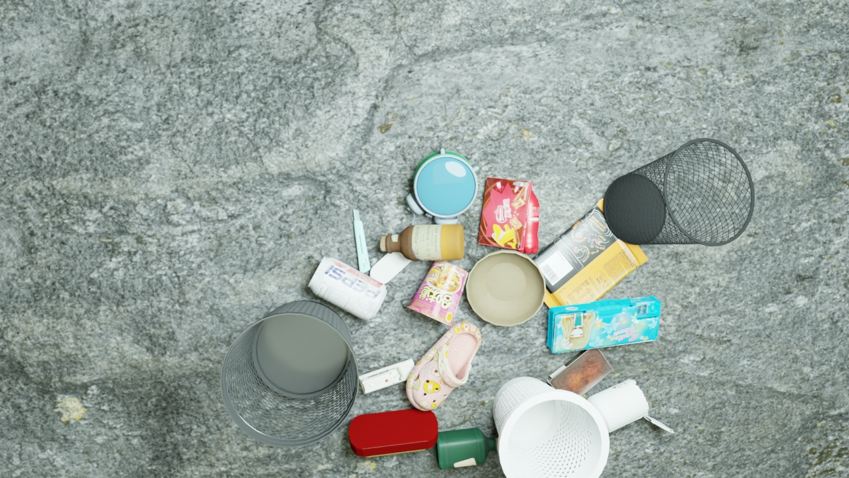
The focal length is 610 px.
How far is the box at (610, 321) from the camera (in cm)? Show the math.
Edge pixels: (547, 331), (659, 316)
Actual size ≈ 22.7 cm
Size in pixels = √((659 − 547)² + (331 − 316)²) = 113 px
Depth = focal length × actual size ÷ size in pixels = 610 × 22.7 ÷ 113 = 122.5 cm
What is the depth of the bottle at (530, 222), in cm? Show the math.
Edge pixels: (531, 182), (528, 254)
Actual size ≈ 14.1 cm
Size in pixels = √((531 − 528)² + (254 − 182)²) = 72 px
Depth = focal length × actual size ÷ size in pixels = 610 × 14.1 ÷ 72 = 119.5 cm
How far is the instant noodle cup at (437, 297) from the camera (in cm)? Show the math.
Edge pixels: (452, 263), (429, 317)
Actual size ≈ 11.2 cm
Size in pixels = √((452 − 429)² + (317 − 263)²) = 59 px
Depth = focal length × actual size ÷ size in pixels = 610 × 11.2 ÷ 59 = 115.8 cm
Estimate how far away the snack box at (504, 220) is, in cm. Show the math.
Edge pixels: (508, 179), (508, 249)
Actual size ≈ 13.6 cm
Size in pixels = 249 − 179 = 70 px
Depth = focal length × actual size ÷ size in pixels = 610 × 13.6 ÷ 70 = 118.5 cm
